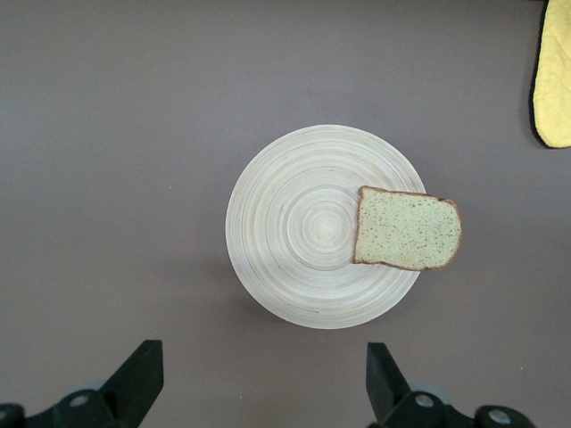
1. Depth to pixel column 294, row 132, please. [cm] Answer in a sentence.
From the viewpoint of this photo, pixel column 294, row 132 is 48.6 cm away.
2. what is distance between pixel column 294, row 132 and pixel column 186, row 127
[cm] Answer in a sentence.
As the crow flies, pixel column 294, row 132 to pixel column 186, row 127 is 17.0 cm.
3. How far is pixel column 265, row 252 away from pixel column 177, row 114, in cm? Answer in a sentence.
The vector from pixel column 265, row 252 to pixel column 177, row 114 has a length of 24.9 cm.
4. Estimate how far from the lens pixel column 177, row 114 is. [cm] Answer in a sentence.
The scene depth at pixel column 177, row 114 is 52.6 cm.
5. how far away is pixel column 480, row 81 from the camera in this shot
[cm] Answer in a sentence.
Pixel column 480, row 81 lies at roughly 51.3 cm from the camera.
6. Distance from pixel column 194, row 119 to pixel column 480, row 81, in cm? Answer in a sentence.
Going straight from pixel column 480, row 81 to pixel column 194, row 119 covers 43.4 cm.
